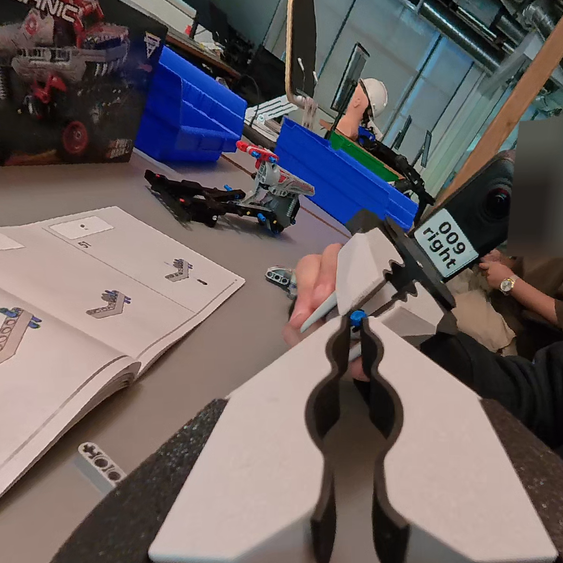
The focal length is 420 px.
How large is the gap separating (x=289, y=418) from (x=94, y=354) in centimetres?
14.7

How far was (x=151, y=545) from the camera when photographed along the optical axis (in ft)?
0.208

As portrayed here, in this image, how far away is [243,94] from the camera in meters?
4.144

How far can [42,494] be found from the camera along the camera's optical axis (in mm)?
163

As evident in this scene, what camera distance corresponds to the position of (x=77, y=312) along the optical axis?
258mm

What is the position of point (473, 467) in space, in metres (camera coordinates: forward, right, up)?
(0.069, 0.036, -0.035)

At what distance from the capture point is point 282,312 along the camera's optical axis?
1.308ft

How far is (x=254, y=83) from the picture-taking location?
4168 millimetres

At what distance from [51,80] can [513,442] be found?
0.424m

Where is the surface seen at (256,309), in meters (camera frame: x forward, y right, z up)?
(0.379, -0.019, -0.030)

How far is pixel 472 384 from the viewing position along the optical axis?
33.4 centimetres

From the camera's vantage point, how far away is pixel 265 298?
0.407 m

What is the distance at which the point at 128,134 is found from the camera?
1.713 ft

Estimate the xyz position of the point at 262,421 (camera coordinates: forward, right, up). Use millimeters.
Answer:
(88, -4, -31)
